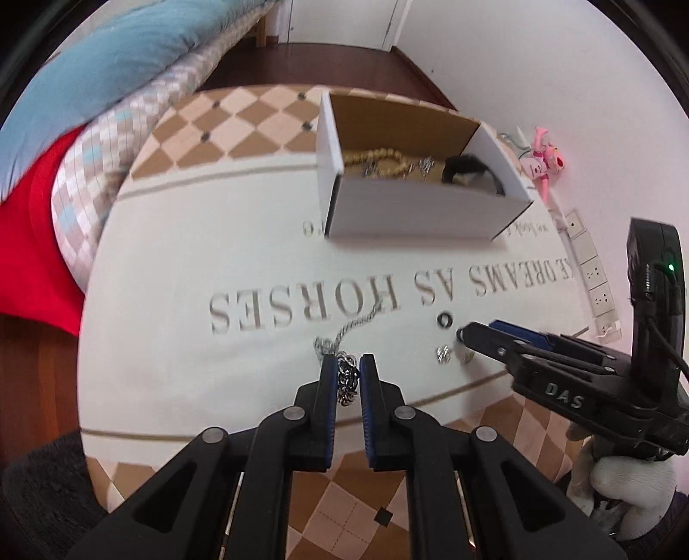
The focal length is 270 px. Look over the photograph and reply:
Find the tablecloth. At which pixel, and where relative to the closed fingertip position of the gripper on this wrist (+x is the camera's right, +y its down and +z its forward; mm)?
(179, 373), offset (-117, 22, 23)

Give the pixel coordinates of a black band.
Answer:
(467,168)

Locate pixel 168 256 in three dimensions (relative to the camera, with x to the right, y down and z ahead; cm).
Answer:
(-14.7, -3.0, 18.2)

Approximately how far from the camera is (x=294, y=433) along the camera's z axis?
0.068 m

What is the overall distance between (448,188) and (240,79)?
5.165 ft

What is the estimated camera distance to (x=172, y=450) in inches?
5.15

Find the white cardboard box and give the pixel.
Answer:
(414,211)

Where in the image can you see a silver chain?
(346,383)

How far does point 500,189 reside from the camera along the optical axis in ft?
0.685

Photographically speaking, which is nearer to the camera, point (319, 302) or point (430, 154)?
point (319, 302)

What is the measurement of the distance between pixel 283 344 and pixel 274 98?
1.071 ft

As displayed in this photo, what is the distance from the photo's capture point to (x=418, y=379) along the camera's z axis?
184mm

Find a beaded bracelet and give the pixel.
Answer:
(379, 156)

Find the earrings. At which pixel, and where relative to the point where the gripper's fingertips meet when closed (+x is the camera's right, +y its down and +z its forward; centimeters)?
(443, 353), offset (7.6, 1.3, 6.4)

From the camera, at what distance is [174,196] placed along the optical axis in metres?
0.202

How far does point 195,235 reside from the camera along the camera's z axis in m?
0.193

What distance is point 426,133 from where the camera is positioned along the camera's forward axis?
0.793 ft

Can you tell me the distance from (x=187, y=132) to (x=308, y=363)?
0.303 metres

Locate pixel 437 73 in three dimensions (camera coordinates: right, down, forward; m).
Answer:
(0.564, -1.355, 1.144)

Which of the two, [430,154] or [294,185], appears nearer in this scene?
[294,185]

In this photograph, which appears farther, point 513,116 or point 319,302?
point 513,116

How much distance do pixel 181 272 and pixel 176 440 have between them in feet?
0.419

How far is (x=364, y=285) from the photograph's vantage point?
0.204 metres
